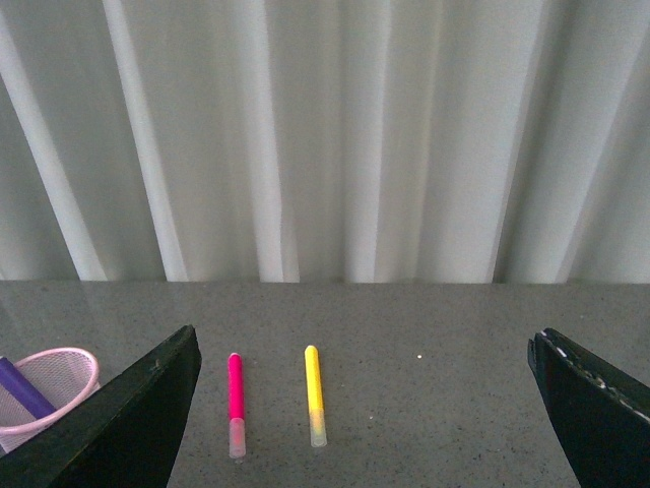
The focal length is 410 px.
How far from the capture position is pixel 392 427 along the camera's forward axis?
16.39 inches

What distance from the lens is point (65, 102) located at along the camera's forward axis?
53.5cm

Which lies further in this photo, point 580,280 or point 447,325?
point 580,280

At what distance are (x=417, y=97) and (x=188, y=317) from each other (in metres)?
0.447

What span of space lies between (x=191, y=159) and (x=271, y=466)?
16.32 inches

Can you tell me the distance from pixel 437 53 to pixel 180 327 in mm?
506

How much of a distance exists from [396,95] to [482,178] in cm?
17.6

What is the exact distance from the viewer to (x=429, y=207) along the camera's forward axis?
0.636m

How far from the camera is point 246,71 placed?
0.512 m

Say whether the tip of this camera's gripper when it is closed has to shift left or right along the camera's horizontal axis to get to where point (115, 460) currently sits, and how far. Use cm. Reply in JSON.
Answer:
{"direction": "left", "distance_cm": 4.4}

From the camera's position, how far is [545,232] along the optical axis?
2.029 feet

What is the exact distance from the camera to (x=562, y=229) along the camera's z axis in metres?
0.600

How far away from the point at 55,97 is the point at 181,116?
16.1 centimetres

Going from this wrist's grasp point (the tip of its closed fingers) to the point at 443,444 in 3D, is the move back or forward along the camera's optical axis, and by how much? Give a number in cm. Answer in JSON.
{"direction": "forward", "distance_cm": 29.8}

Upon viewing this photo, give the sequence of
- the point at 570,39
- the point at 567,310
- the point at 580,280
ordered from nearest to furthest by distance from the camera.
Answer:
the point at 570,39, the point at 567,310, the point at 580,280

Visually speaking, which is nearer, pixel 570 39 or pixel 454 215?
pixel 570 39

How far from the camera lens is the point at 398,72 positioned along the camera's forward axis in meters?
0.512

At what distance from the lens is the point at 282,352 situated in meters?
0.517

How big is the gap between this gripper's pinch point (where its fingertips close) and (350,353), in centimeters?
43.0

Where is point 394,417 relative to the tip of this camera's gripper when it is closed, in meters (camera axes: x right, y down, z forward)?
(0.066, 0.156, 0.327)

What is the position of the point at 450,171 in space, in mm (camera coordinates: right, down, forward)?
(184, -114, 596)

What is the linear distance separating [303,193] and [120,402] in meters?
0.549

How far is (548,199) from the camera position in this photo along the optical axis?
0.594m

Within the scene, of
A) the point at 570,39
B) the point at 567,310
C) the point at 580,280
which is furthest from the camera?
the point at 580,280

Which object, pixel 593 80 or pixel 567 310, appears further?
pixel 567 310

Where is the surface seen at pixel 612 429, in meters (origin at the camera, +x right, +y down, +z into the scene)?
(0.053, 0.033, 0.074)

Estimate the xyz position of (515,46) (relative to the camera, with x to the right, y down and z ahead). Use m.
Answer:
(0.229, -0.244, 0.482)
